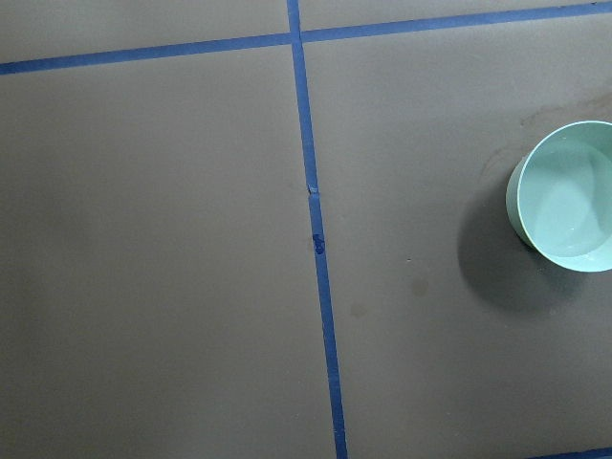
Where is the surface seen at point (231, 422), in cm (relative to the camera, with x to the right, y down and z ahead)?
(-6.5, 16.6, 38.8)

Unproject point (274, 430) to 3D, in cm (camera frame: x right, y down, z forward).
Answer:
(-2.8, 17.4, 38.9)

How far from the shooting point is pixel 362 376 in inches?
15.34

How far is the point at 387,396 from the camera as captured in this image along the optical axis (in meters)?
0.390

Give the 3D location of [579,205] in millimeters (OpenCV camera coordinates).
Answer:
(236, -23, 383)

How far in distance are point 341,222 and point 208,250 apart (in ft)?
0.386

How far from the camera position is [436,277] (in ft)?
1.277

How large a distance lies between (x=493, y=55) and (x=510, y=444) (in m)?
0.342

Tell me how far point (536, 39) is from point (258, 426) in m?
0.416

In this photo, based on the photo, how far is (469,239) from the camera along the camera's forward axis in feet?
1.277

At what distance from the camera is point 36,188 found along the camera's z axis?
38.1 cm

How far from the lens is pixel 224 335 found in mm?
387

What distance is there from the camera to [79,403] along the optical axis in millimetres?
385

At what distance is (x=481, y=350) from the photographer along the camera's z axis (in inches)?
15.40

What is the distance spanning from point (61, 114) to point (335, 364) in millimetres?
320

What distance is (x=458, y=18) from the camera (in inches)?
15.15

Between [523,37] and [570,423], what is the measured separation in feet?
1.124

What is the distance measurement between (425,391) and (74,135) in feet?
1.236
